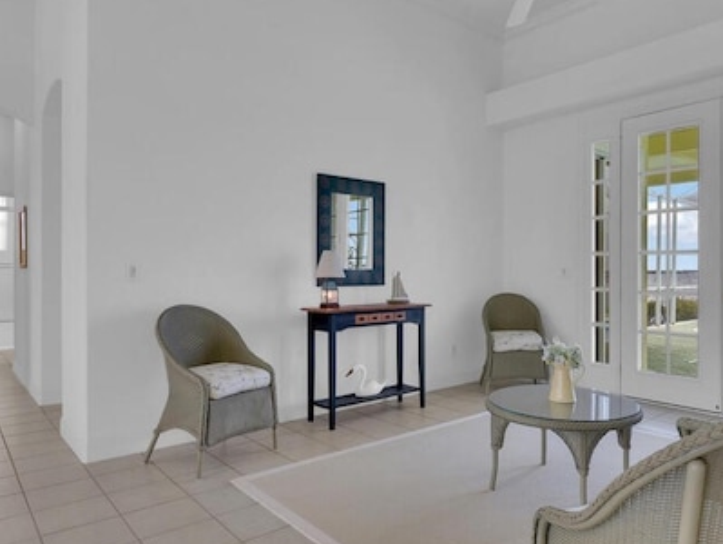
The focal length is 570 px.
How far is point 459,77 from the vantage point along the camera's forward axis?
18.4 feet

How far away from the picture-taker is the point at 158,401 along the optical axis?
3.87 meters

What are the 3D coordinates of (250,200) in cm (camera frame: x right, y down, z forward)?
(-78, -52, 425)

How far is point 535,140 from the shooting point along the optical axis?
5.64 meters

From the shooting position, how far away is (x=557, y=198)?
5.41 meters

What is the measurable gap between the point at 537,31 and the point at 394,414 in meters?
3.99

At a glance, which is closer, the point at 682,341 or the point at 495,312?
the point at 682,341

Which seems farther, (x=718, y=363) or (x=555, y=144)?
(x=555, y=144)

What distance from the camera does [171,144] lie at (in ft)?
12.8

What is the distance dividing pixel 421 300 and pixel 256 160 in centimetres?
199

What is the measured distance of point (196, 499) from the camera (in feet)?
9.80

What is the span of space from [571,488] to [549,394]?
523 mm

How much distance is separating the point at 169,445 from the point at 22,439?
3.56 ft

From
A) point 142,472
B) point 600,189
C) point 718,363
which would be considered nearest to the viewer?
point 142,472

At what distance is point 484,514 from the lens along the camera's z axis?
2680 millimetres

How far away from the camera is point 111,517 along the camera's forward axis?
2810mm

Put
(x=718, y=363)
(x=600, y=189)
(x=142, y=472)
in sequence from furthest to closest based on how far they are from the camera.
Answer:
(x=600, y=189), (x=718, y=363), (x=142, y=472)

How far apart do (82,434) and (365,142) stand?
2.98 metres

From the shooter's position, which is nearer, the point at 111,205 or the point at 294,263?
the point at 111,205

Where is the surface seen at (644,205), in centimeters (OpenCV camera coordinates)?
(243, -57, 466)

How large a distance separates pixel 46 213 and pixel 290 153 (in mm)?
2195

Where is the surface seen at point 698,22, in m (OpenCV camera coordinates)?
(2.68, -1.97, 4.28)

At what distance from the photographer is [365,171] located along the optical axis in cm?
489
